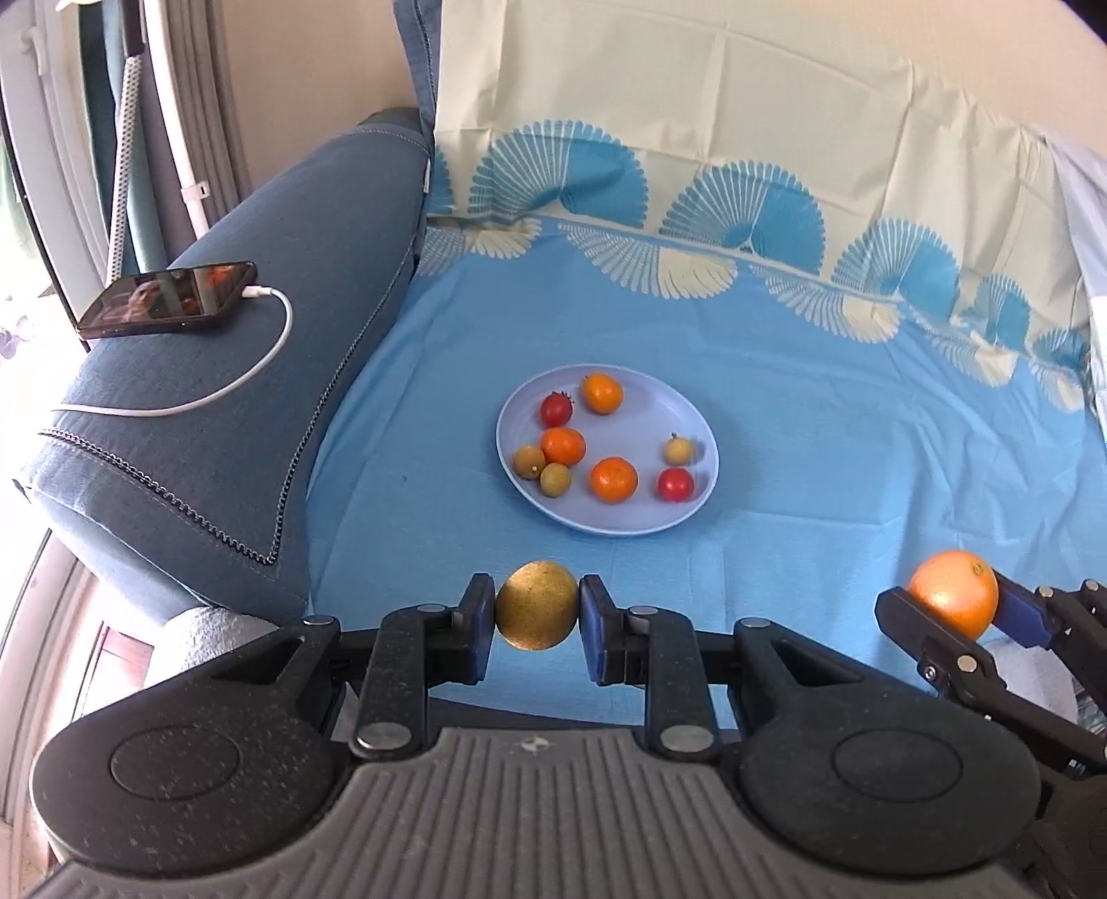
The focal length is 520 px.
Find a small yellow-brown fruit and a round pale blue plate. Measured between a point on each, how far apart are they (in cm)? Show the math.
Small yellow-brown fruit: pixel (536, 604), depth ≈ 12.5 cm
Round pale blue plate: pixel (651, 413), depth ≈ 49.6 cm
Offset across the image ≈ 13.7 cm
Depth offset = 49.6 - 12.5 = 37.1 cm
Straight-line distance = √(offset across the image² + depth offset²) = √(13.7² + 37.1²) = 39.5 cm
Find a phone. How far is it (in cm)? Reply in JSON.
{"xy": [198, 298], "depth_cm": 30.6}
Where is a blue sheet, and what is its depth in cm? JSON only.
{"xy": [863, 460], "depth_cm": 48.5}
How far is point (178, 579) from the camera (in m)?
0.250
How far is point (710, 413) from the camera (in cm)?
51.1
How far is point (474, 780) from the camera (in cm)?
5.2
